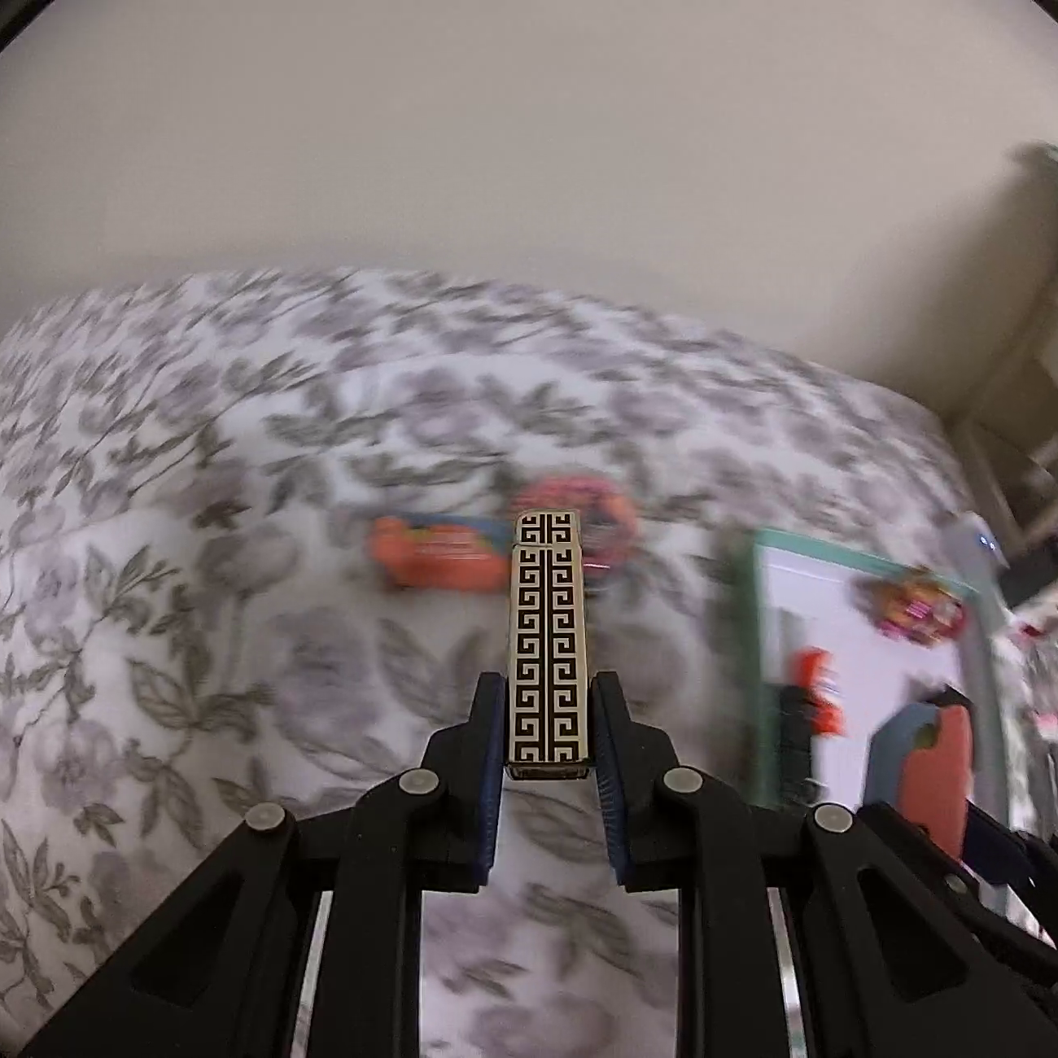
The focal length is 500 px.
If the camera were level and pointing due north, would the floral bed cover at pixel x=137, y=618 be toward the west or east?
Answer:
west
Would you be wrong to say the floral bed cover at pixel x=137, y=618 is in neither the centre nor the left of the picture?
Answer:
yes
